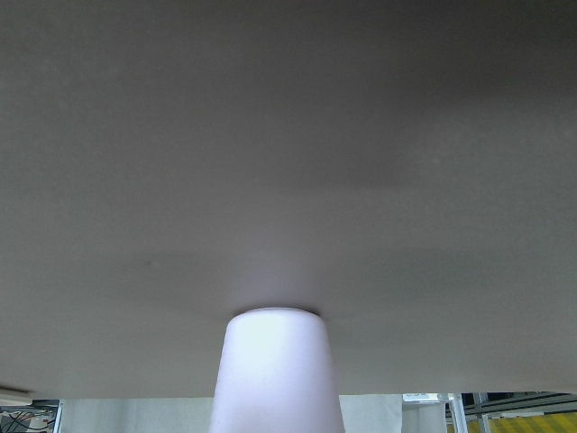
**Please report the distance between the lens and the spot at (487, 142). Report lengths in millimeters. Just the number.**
103

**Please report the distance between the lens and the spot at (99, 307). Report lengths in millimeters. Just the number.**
223

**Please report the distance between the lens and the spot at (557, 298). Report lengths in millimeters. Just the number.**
224

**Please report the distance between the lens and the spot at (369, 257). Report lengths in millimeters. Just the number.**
168

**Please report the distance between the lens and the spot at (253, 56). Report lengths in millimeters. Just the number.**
79

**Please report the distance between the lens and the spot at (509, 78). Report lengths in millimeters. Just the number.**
84

